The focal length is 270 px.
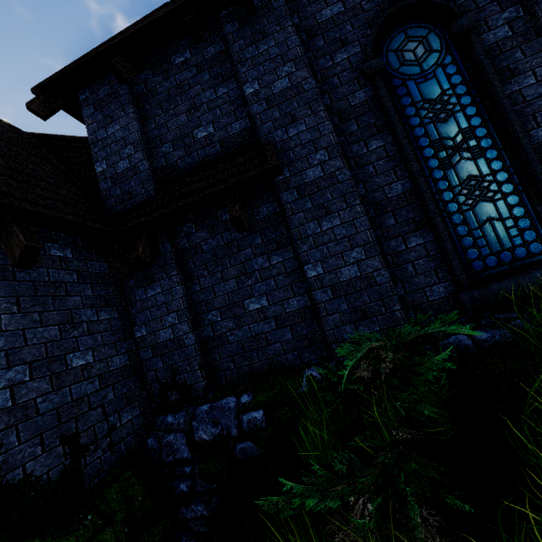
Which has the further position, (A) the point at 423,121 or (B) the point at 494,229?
(A) the point at 423,121

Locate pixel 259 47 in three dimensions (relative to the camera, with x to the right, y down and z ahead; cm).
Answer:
(-18, -346, 419)

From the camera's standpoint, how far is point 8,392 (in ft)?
8.80

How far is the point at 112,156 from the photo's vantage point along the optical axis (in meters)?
4.65

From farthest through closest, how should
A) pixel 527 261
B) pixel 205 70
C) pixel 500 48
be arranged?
pixel 205 70, pixel 500 48, pixel 527 261

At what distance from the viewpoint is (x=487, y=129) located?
362 cm

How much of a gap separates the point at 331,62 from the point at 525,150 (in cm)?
291

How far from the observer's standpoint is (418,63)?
3881 mm

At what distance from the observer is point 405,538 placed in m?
1.71

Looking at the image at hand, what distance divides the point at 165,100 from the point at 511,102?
521 centimetres

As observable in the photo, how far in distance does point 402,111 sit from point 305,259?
2.55m

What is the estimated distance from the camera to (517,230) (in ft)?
11.3

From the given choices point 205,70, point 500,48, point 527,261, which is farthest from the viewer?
point 205,70

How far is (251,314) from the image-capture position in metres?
4.11

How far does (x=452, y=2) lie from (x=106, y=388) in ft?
23.7

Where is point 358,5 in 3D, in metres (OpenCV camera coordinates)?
(1.33, -4.03, 4.11)

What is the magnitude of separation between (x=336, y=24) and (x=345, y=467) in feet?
18.6

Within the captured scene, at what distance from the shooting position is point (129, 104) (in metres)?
4.66

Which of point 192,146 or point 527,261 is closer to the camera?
point 527,261

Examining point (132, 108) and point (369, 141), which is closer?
point (369, 141)

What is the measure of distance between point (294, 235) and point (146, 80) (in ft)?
13.2

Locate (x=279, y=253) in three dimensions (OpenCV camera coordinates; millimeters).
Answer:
(134, -262, 4086)

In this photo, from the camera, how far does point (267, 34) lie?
4.18m
